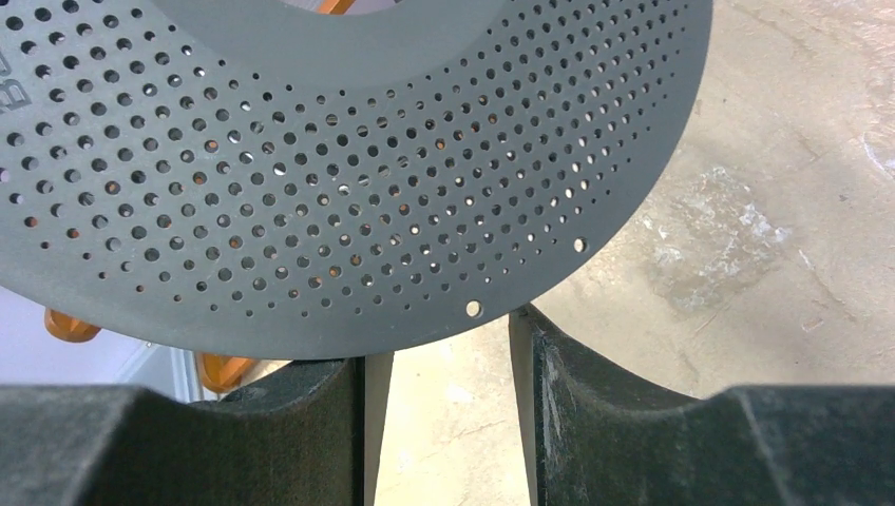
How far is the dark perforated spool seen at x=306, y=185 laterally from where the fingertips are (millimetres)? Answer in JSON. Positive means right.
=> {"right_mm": -28}
